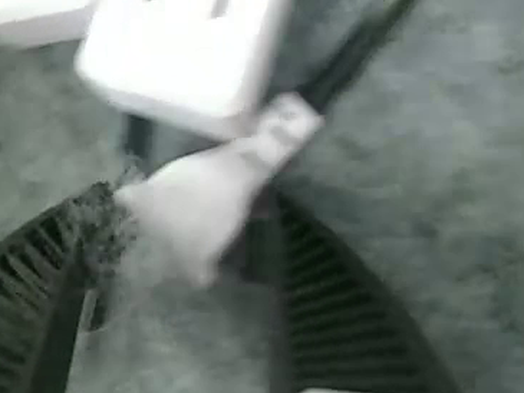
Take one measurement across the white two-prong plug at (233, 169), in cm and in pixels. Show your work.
True size ~ 3.9 cm
Endpoints: (159, 240), (306, 102)
Apparent size = sqrt((306 - 159)**2 + (240 - 102)**2) = 202 px
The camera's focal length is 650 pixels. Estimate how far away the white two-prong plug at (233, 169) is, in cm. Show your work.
Distance = focal length * true size / apparent size = 650 * 3.9 / 202 = 12.5 cm
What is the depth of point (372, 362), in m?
0.087
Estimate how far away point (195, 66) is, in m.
0.112
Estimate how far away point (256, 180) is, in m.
0.124
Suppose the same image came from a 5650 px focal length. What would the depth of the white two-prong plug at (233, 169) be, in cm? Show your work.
Distance = focal length * true size / apparent size = 5650 * 3.9 / 202 = 109.1 cm
